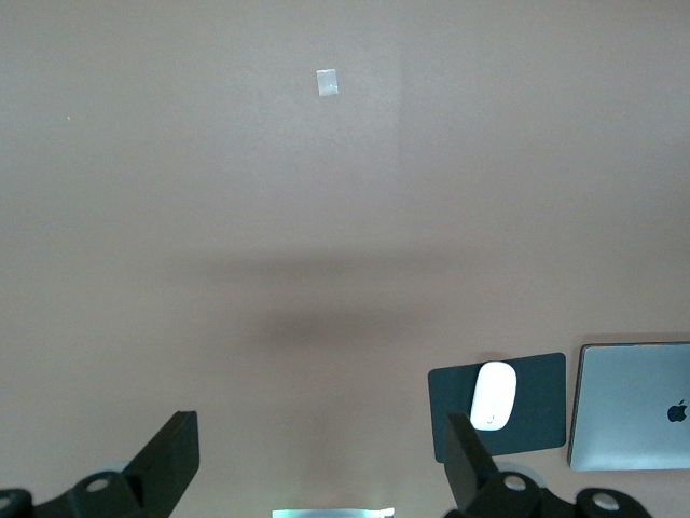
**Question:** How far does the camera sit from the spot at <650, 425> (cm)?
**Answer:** approximately 63.7 cm

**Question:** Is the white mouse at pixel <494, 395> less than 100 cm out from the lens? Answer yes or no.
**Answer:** yes

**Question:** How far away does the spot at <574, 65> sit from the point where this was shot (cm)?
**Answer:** approximately 52.2 cm

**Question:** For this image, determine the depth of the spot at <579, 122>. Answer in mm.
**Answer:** approximately 538 mm

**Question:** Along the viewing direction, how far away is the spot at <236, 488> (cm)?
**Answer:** approximately 65.6 cm

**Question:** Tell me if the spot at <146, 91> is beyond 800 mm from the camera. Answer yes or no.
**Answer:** no

